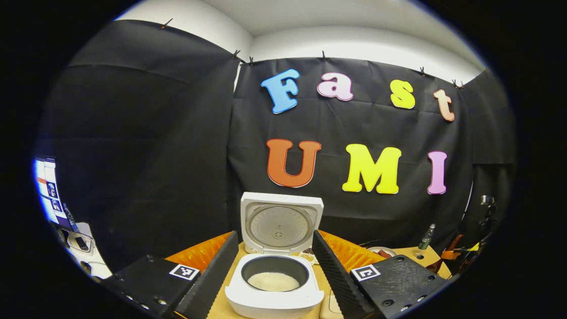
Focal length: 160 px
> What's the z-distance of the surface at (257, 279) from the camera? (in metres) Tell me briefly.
The surface at (257, 279) appears at a camera distance of 0.381 metres.
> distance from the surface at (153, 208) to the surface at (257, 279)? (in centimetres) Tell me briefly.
Straight-line distance, the surface at (153, 208) to the surface at (257, 279): 59.6 centimetres.
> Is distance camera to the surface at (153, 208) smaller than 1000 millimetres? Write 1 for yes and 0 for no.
1
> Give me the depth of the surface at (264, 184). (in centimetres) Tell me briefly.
The range from the camera to the surface at (264, 184) is 92.9 centimetres.
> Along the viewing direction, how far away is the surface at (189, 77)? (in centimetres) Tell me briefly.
In this image, the depth of the surface at (189, 77) is roughly 65.0 centimetres.
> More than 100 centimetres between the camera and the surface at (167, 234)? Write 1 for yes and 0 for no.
0
